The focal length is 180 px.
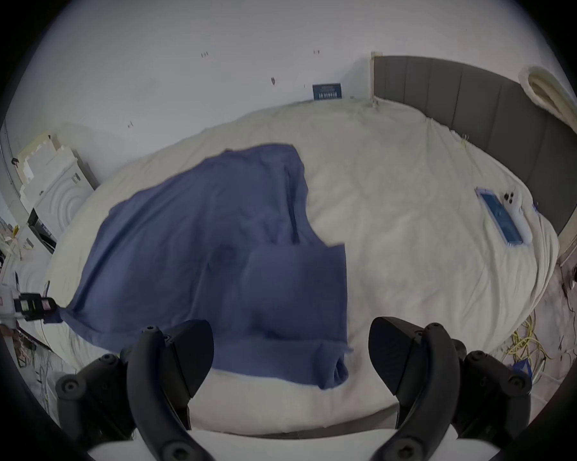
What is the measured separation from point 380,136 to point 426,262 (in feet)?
1.267

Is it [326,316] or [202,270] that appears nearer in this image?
[326,316]

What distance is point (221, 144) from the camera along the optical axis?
0.571 m

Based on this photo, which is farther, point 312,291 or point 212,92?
point 212,92

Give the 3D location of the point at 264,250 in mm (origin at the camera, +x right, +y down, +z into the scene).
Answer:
(-32, 27, 241)

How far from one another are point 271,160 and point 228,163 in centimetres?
10.8

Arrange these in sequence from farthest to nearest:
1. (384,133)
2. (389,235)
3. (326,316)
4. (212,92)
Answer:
(212,92) > (384,133) > (389,235) > (326,316)

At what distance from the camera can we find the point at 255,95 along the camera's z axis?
34.12 inches

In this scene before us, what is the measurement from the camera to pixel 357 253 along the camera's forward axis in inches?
8.77

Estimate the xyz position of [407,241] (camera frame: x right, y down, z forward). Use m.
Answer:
(0.165, 0.015, 0.218)

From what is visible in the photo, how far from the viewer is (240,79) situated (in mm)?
784

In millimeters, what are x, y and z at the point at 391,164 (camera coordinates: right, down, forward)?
(217, -141, 331)

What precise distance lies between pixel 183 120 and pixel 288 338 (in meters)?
1.260

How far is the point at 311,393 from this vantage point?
12.9 cm

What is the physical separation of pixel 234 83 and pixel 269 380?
1225 mm

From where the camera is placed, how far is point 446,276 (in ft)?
0.567

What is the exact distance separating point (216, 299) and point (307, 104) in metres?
0.993

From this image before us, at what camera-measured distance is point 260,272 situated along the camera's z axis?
222 millimetres

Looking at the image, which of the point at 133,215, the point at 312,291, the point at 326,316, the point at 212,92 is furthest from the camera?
the point at 212,92

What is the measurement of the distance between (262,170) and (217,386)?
37.1cm

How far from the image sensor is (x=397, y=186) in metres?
0.289

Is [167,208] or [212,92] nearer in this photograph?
[167,208]

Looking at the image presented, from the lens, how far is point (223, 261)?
24.5cm
